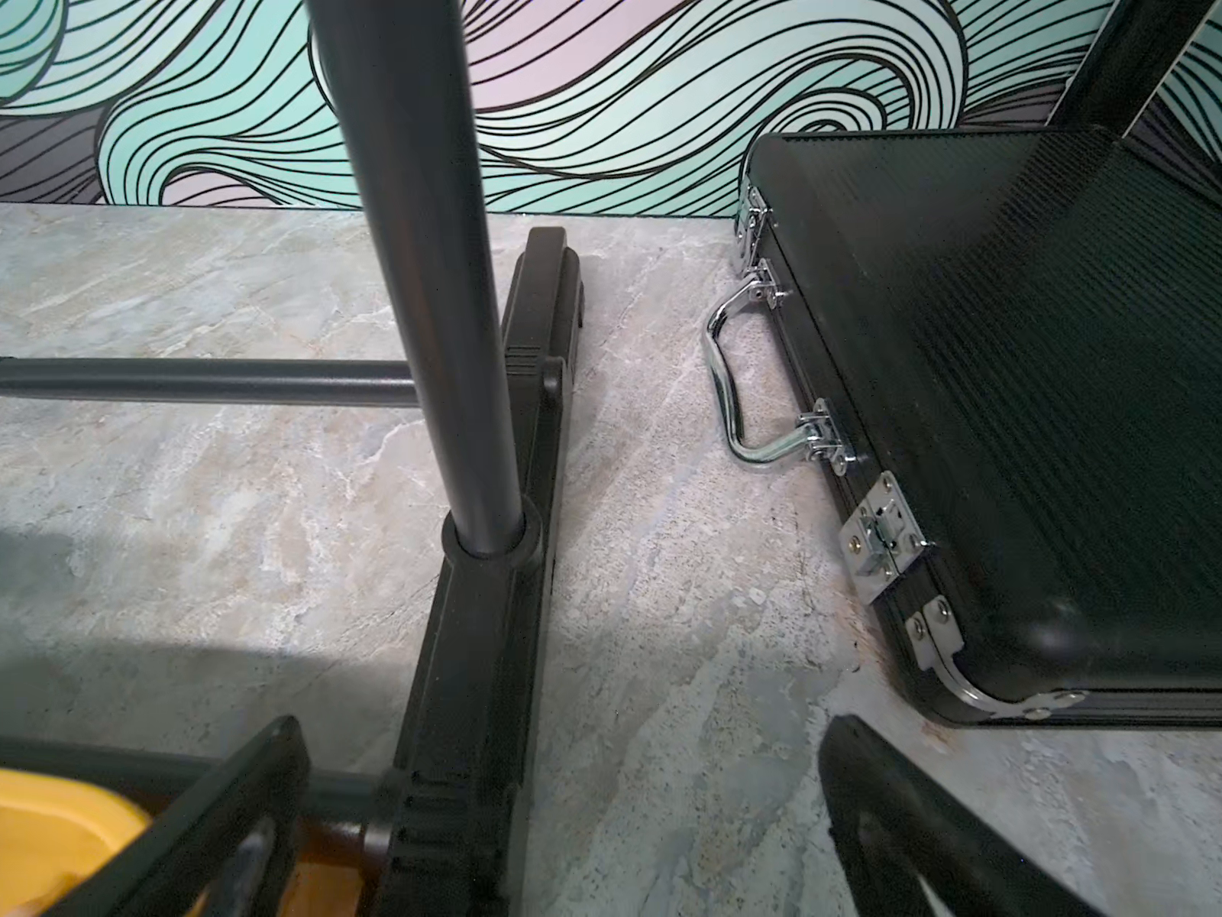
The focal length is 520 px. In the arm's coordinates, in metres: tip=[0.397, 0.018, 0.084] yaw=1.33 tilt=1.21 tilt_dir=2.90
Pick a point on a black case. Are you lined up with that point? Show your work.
Black case: at (1039, 396)
Going straight down, the gripper lands at: (556, 836)
Error right in the image ≈ 0.170 m
Error up in the image ≈ 0.113 m
Image right, in the arm's axes = (cos(yaw), sin(yaw)) = (cos(1.33), sin(1.33)) = (0.238, 0.971)
Image up, in the arm's axes = (-sin(yaw), cos(yaw)) = (-0.971, 0.238)
Move = error right * image right + error up * image up = 0.170 * (0.238, 0.971) + 0.113 * (-0.971, 0.238) = (-0.069, 0.192) m
Target = tip + move = (0.397, 0.018) + (-0.069, 0.192) = (0.328, 0.210) m
Length of the move = sqrt((-0.069)^2 + 0.192^2) = 0.204 m
Lined up (within 0.02 m)? 0.204 >= 0.02, so no
